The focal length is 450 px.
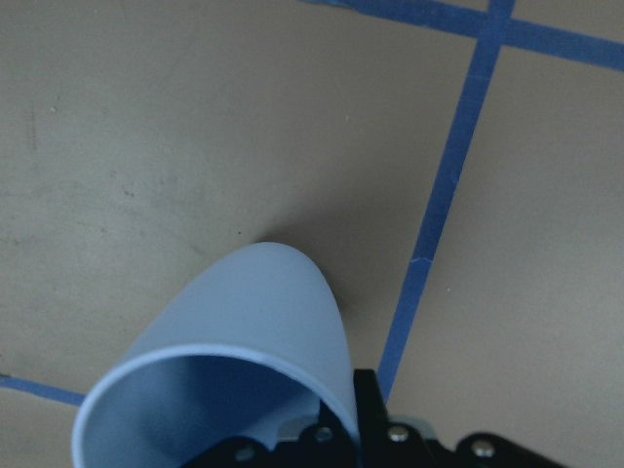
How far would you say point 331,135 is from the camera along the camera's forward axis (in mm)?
197

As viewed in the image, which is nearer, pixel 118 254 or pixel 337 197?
pixel 337 197

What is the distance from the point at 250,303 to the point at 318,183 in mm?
82

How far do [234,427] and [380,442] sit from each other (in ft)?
0.290

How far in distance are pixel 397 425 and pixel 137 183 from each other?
160 millimetres

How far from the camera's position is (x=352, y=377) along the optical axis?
0.148 m

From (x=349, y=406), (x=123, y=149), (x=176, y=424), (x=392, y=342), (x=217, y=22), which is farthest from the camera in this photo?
(x=392, y=342)

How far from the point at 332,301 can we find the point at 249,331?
0.247 ft

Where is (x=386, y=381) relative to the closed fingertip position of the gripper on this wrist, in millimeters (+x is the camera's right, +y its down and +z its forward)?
(26, 19, 77)

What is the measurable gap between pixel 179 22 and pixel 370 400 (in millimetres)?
164

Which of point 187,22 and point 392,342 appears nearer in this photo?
point 187,22

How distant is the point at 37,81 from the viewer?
0.201 m

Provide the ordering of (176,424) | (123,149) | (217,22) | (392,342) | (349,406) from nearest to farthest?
(349,406) → (176,424) → (217,22) → (123,149) → (392,342)

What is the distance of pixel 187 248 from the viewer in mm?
222

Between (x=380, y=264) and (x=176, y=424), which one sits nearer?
(x=176, y=424)

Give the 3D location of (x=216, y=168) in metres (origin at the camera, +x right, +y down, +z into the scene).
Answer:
(-0.044, -0.031, 0.207)

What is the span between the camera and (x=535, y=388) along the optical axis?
0.756 ft

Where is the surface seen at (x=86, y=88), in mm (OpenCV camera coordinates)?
(-101, -65, 200)

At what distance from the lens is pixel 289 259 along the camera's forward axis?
0.192 m

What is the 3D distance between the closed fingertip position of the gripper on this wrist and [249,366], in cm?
5.5

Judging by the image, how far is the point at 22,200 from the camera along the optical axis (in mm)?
222

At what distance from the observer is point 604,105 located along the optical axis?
182 mm

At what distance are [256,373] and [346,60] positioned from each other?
13.7 cm

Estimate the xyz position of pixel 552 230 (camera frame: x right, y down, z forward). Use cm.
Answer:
(10.6, -0.2, 20.1)

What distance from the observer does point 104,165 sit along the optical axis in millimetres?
212

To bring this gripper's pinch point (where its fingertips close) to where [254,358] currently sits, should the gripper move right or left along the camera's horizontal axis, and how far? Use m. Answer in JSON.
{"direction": "left", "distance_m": 0.027}

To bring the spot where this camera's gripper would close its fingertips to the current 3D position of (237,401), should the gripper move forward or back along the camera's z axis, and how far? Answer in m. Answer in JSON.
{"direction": "forward", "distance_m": 0.027}
